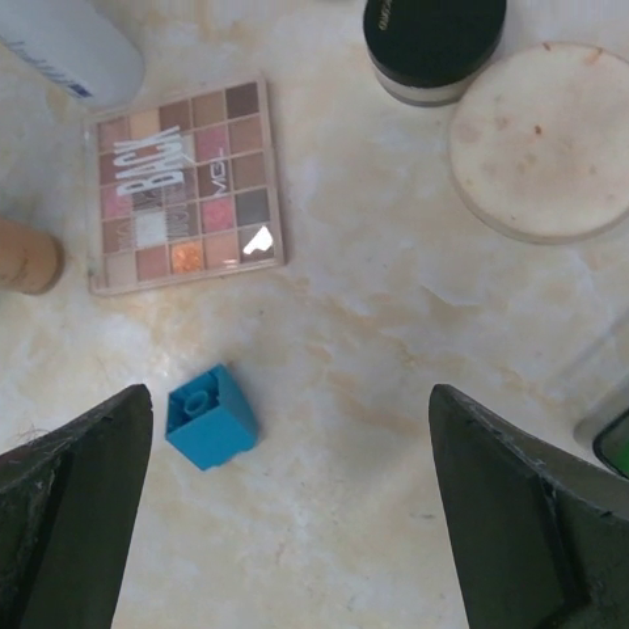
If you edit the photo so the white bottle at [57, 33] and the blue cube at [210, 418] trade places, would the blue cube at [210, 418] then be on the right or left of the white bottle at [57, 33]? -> Left
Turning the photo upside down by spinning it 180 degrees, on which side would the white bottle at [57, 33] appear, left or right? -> Right
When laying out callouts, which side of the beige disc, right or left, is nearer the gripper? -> Left
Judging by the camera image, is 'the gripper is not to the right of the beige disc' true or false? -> True
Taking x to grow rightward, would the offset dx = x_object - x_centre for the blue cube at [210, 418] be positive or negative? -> Negative
